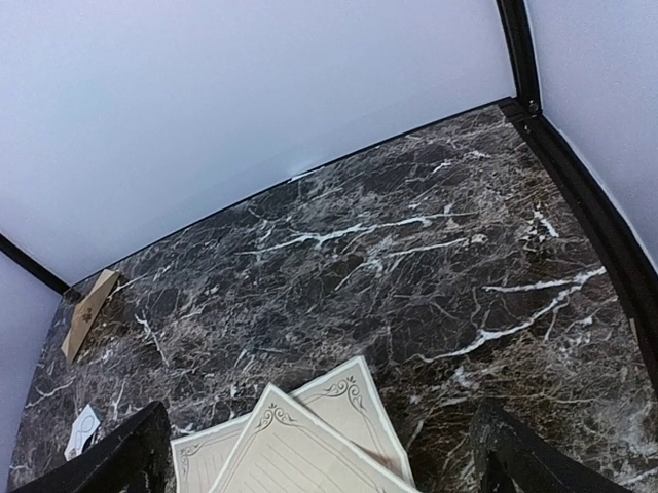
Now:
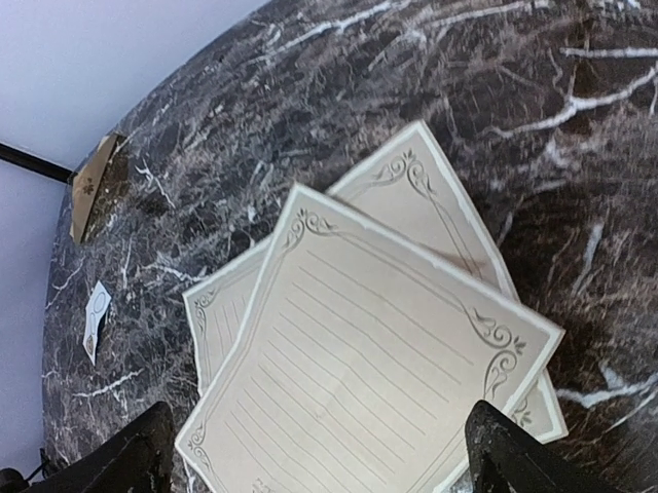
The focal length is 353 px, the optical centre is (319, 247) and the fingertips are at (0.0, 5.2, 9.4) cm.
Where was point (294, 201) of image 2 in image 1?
[267, 396]
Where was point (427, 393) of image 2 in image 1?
out of view
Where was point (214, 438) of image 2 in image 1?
out of view
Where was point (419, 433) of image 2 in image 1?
out of view
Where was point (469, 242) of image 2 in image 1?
[384, 444]
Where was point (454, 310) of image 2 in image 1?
[369, 487]
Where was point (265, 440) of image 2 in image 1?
out of view
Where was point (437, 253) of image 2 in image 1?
[362, 449]
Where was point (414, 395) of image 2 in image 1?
out of view
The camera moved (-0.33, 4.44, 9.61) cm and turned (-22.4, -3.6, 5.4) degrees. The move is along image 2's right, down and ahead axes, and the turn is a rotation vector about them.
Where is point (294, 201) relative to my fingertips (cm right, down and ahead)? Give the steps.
Same point in image 1: (267, 396)
Lens distortion: too large to triangulate
Estimated depth ≈ 23.6 cm
Right of the camera = (x - centre x) × depth / focal length = (294 - 319) × 23.6 / 353 = -1.7 cm
Down from the camera = (y - centre y) × depth / focal length = (201 - 247) × 23.6 / 353 = -3.1 cm
From the fingertips = (right, down, depth) - fingertips = (-1.7, -3.1, 23.6) - (0.0, 5.2, 9.4) = (-1.7, -8.3, 14.2) cm
Is that point where the fingertips would close? no
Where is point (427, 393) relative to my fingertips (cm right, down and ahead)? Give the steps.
Same point in image 1: out of view, so can't triangulate
Estimated depth ≈ 17.0 cm
Right of the camera ≈ 5.7 cm
Down from the camera ≈ 7.7 cm
From the fingertips = (right, down, depth) - fingertips = (5.7, 7.7, 17.0) - (0.0, 5.2, 9.4) = (5.7, 2.5, 7.6) cm
Is that point where the fingertips would close? no
